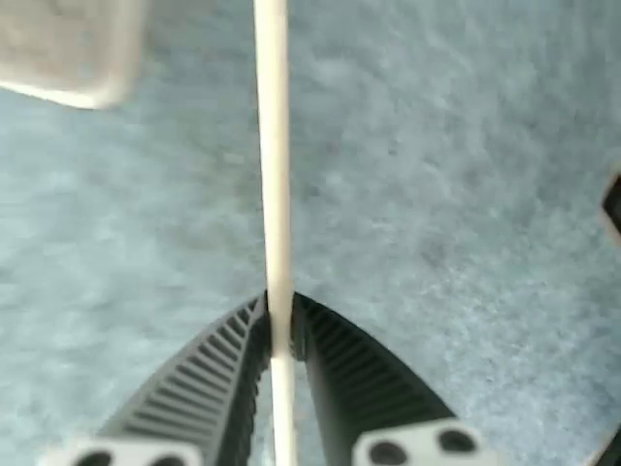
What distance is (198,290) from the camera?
17.7 cm

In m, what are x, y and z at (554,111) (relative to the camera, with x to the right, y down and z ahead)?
(0.085, -0.043, 0.152)

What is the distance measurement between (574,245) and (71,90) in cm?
19.4

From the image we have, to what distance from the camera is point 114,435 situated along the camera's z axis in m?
0.08

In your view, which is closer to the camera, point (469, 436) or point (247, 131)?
point (469, 436)

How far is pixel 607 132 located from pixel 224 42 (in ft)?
0.45

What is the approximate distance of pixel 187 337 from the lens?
0.18m

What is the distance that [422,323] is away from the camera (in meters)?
0.17

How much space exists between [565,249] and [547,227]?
0.01 meters

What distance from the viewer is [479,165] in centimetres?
15.8

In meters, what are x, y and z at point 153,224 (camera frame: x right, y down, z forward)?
(-0.061, -0.004, 0.173)

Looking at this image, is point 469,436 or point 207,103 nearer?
point 469,436

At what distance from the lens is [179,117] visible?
16.3 cm

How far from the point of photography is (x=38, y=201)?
0.571 feet

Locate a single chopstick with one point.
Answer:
(273, 175)

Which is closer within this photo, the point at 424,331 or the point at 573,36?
the point at 573,36

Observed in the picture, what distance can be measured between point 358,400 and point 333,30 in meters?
0.12

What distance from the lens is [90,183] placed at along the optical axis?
0.560 feet
